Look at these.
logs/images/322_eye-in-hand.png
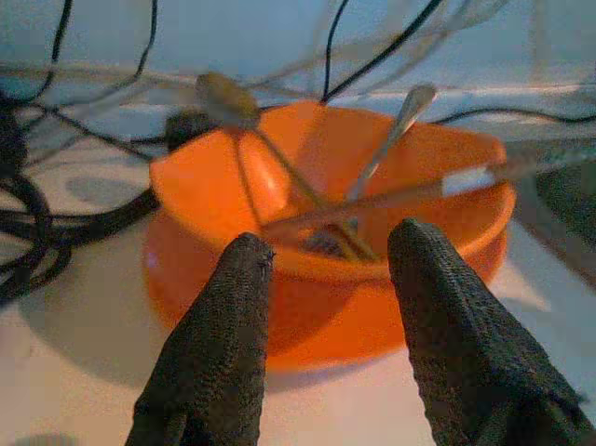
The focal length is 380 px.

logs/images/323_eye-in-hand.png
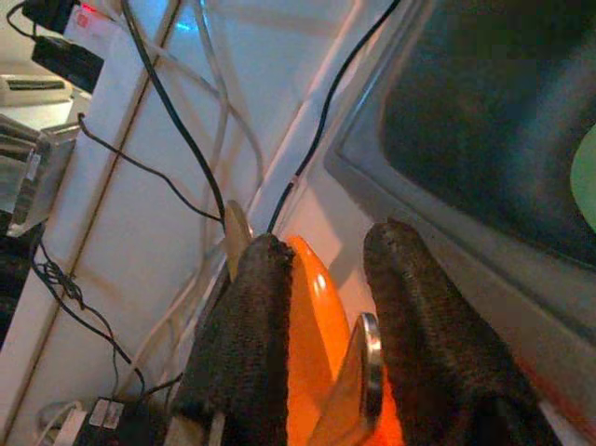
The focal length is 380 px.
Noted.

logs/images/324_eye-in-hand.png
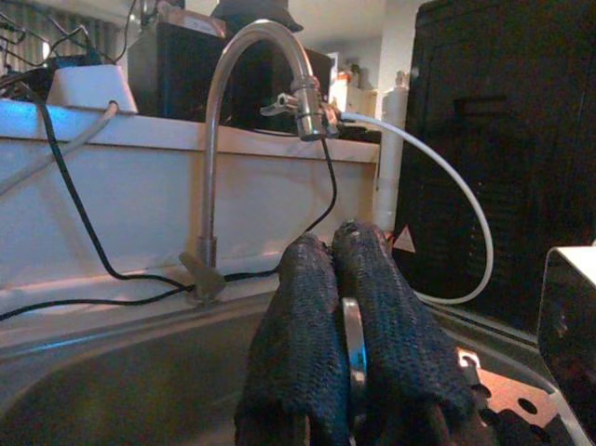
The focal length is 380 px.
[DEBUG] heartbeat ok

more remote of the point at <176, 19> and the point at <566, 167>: point at <176, 19>
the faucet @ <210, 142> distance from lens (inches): 18.7
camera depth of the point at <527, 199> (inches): 18.7
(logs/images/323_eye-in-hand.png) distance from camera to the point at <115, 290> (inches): 19.0
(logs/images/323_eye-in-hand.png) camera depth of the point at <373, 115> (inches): 13.8
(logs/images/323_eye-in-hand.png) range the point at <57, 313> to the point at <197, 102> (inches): 12.7
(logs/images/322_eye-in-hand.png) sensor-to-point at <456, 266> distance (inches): 3.0
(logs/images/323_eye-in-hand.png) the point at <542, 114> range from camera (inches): 14.2
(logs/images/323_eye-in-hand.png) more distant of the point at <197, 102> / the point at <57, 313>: point at <57, 313>
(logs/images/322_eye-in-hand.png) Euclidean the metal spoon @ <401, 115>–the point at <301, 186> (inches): 3.8
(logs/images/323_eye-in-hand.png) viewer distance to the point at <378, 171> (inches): 11.5
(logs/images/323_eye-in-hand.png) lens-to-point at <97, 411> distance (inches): 19.4
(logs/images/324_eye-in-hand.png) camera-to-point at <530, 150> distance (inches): 18.3
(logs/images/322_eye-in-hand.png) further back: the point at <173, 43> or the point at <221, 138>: point at <173, 43>
